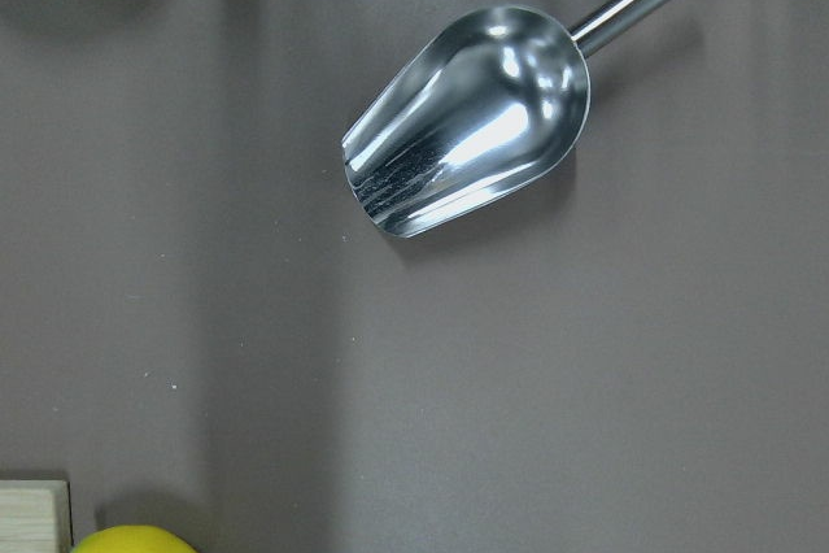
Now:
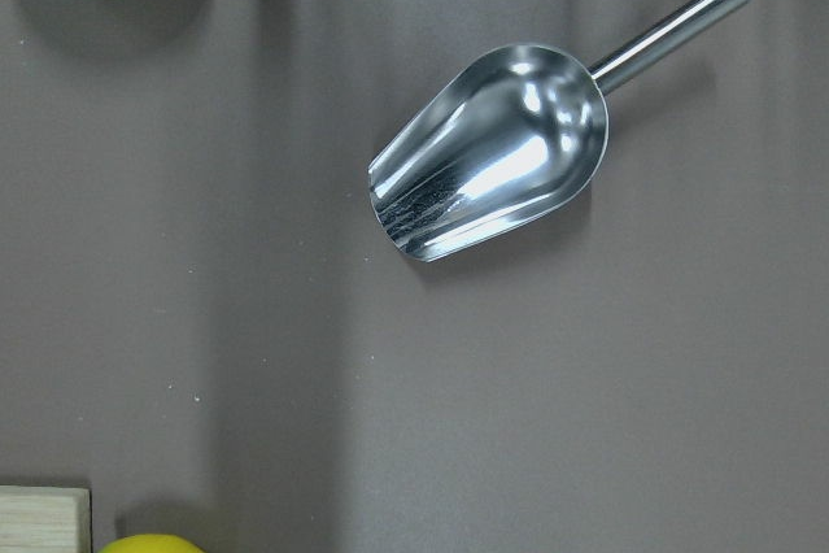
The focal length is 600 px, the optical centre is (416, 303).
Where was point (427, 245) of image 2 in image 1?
[407, 220]
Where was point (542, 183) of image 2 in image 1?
[524, 152]
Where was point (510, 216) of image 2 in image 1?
[492, 187]
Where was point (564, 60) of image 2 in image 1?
[543, 21]
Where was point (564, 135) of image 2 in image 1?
[546, 101]
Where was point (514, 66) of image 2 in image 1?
[491, 29]
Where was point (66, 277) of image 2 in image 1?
[35, 263]
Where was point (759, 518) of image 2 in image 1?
[755, 494]
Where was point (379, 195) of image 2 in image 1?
[354, 168]
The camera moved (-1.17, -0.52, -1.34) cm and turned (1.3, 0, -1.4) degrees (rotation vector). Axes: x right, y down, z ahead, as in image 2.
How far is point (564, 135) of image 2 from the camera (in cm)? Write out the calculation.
Match in image 1: (546, 101)
Lens distortion: small
Corrected for the turn = (546, 101) rotated by (-1.3, 0, 1.4) degrees = (550, 119)
Disparity in y = 119 − 135 = -16 px
Pixels from centre = 119 − 303 = -184 px
Depth = (focal length × move down − pixels from centre × move ahead) / disparity = (600 × (-0.52) − (-184) × (-1.34)) / (-16) = (-312 − 246.56) / (-16) = -558.56 / (-16) = 34.9 cm
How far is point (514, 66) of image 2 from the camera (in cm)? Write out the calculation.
Match in image 1: (491, 29)
Lens distortion: small
Corrected for the turn = (491, 29) rotated by (-1.3, 0, 1.4) degrees = (497, 47)
Disparity in y = 47 − 66 = -19 px
Pixels from centre = 47 − 303 = -256 px
Depth = (focal length × move down − pixels from centre × move ahead) / disparity = (600 × (-0.52) − (-256) × (-1.34)) / (-19) = (-312 − 343.04) / (-19) = -655.04 / (-19) = 34.5 cm
